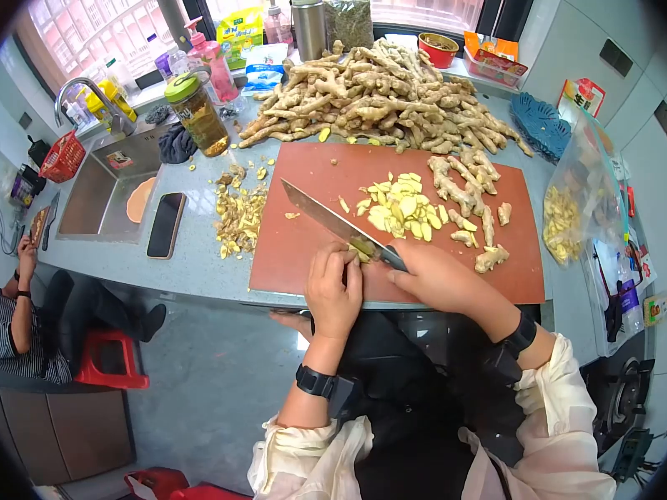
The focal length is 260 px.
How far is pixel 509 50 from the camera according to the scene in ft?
1.54

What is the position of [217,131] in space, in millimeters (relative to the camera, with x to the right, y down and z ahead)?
(-266, -268, 492)

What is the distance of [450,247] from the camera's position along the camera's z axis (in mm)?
396

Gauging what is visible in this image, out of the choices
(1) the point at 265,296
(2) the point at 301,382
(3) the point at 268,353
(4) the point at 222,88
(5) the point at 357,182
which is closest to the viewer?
(2) the point at 301,382

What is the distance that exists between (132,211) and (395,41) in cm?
99.2

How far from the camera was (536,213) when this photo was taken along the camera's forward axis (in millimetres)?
417

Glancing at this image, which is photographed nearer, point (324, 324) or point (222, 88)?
point (324, 324)

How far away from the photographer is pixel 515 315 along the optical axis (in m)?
0.24

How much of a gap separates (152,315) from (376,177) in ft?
4.61

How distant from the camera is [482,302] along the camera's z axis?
249 mm

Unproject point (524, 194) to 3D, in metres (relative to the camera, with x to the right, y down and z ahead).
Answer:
(0.401, -0.114, 0.418)

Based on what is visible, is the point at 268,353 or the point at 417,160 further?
the point at 268,353

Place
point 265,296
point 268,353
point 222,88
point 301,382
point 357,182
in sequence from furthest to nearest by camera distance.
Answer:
point 268,353
point 222,88
point 357,182
point 265,296
point 301,382

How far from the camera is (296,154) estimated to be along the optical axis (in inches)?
18.89

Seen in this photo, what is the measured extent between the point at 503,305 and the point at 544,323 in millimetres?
276

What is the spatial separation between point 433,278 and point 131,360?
1.60 meters

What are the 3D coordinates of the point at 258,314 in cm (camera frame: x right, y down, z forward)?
(-34.5, 29.5, 111.7)

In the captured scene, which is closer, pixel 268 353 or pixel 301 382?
pixel 301 382

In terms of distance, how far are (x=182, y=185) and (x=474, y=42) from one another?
0.90 m

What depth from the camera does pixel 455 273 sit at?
26.3 centimetres

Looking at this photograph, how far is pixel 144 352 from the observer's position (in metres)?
1.15

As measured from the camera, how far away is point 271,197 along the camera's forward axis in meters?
0.45

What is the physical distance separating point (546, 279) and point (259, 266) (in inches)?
21.31
